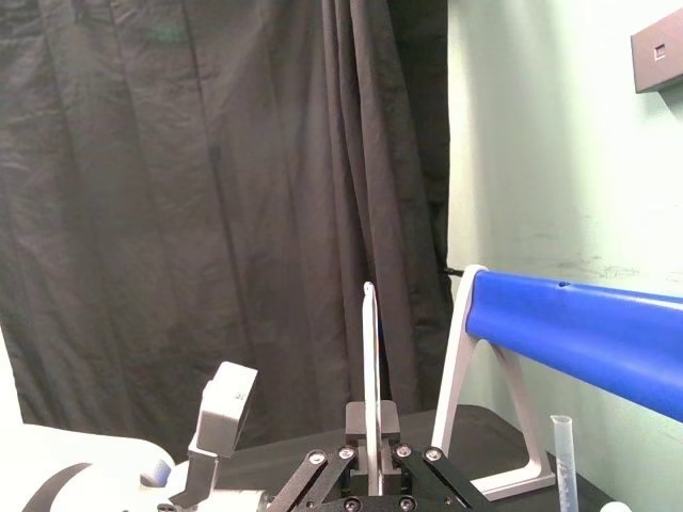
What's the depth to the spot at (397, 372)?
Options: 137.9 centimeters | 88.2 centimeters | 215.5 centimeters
88.2 centimeters
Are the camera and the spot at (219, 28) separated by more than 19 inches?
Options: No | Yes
Yes
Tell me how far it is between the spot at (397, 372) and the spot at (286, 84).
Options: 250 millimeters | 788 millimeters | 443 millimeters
788 millimeters
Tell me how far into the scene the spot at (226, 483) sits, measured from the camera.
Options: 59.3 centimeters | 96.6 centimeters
59.3 centimeters
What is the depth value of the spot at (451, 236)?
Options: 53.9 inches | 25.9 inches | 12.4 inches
53.9 inches
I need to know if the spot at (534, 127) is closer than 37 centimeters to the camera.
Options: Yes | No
No
